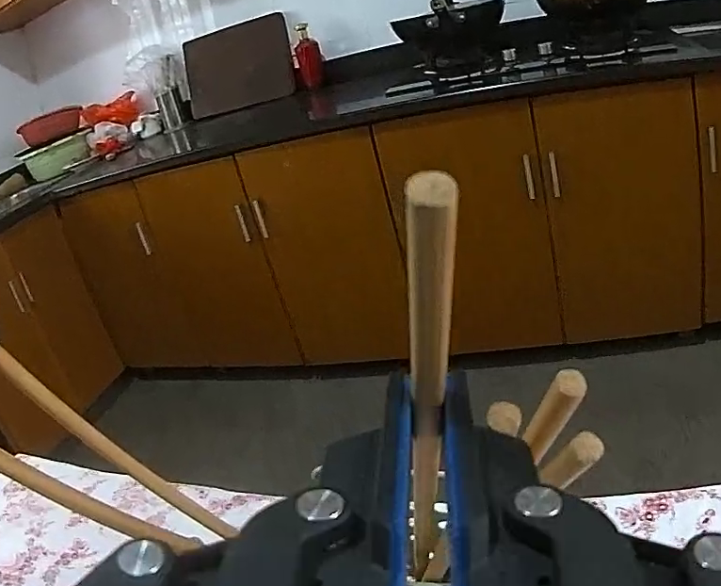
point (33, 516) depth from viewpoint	0.49 m
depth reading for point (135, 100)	2.01 m
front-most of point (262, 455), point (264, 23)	point (262, 455)
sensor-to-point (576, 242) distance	1.30 m
